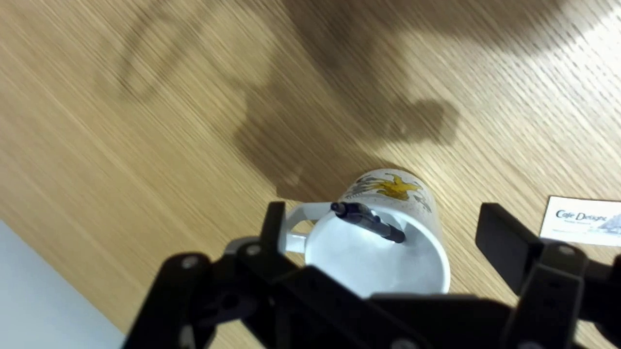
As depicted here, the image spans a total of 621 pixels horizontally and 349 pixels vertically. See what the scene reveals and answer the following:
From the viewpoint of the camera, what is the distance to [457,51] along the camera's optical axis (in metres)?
0.24

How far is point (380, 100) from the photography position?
0.28 m

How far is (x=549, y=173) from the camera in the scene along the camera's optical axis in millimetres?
256

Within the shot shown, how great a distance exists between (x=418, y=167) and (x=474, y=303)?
200 mm

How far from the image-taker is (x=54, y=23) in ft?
1.15

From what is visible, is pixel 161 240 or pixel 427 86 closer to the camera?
pixel 427 86

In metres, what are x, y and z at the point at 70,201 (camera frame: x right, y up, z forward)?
(-0.305, -0.032, 0.447)

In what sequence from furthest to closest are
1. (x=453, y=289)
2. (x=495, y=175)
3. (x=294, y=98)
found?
1. (x=453, y=289)
2. (x=294, y=98)
3. (x=495, y=175)

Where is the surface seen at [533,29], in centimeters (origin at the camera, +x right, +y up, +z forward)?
(14.0, 9.3, 22.6)

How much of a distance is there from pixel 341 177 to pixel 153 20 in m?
0.21

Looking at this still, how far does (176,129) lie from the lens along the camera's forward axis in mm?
349

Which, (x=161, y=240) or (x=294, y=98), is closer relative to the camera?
(x=294, y=98)

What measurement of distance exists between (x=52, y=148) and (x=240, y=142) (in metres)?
0.26

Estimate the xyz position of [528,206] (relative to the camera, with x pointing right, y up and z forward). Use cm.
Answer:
(16.3, -2.3, 27.0)

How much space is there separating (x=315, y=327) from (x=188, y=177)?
0.31m

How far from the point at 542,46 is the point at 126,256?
48.0 centimetres

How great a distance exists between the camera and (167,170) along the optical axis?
1.226 feet

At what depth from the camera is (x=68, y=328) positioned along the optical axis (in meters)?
0.51

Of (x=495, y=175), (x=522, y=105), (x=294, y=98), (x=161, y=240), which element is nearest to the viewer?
(x=522, y=105)

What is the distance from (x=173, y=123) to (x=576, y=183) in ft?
1.12

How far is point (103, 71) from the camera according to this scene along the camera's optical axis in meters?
0.35

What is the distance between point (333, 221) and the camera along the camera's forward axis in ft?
0.79
